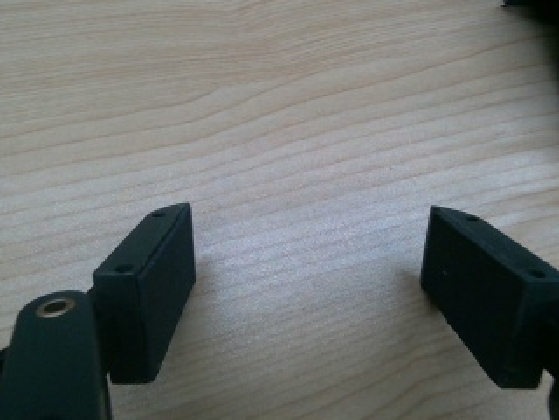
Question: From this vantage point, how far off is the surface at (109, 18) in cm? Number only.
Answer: 16.2

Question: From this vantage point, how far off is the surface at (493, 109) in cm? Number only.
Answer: 14.3

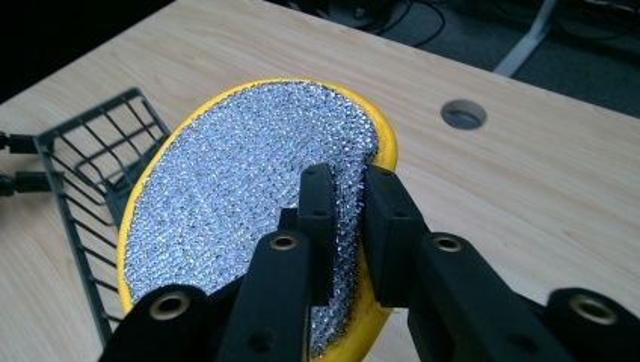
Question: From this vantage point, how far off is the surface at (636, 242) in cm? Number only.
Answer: 26.7

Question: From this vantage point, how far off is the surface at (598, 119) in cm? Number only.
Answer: 34.2

